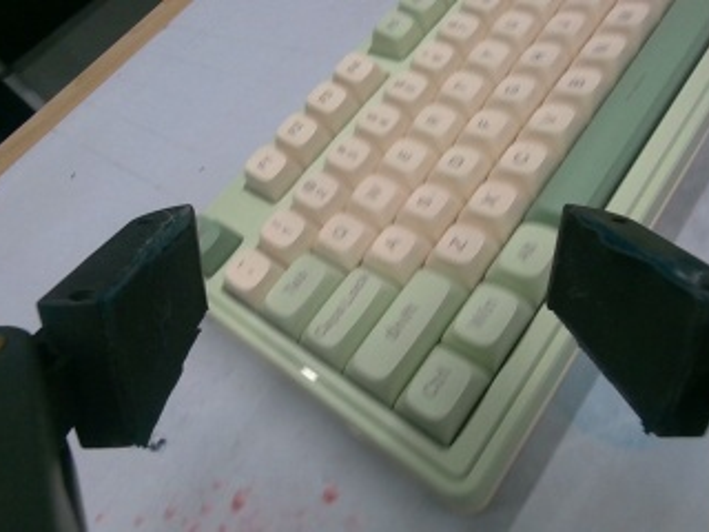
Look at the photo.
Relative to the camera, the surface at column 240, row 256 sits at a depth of 6.5 inches.
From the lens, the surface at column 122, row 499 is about 6.7 inches away.
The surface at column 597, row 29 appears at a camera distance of 7.2 inches.
